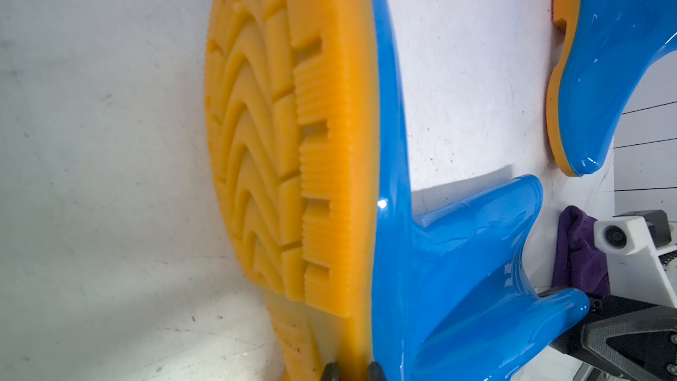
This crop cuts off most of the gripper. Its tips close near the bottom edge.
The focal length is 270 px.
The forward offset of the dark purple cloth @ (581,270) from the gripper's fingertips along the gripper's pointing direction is 20 centimeters.
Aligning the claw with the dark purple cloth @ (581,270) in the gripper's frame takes 29 centimeters to the right and 11 centimeters down.
